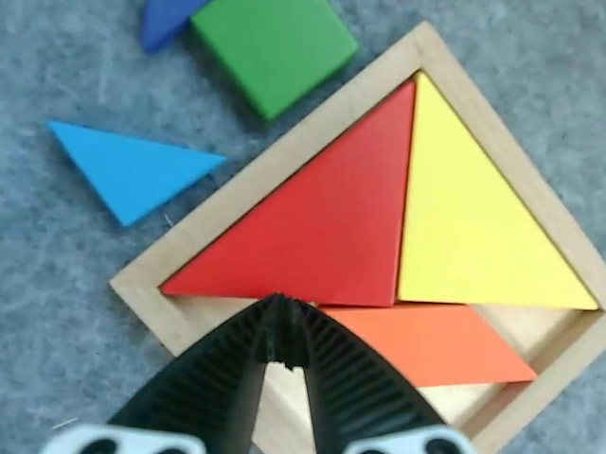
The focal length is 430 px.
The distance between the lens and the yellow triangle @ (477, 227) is 133 mm.
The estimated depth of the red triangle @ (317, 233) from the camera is 125 mm.
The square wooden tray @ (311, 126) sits 125 mm from the camera.
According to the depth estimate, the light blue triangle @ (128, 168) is 118 mm from the camera.
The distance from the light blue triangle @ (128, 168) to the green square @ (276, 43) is 55 mm.
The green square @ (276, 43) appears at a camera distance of 123 mm.
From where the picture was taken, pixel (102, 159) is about 117 mm away.
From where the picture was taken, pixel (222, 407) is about 83 mm away.
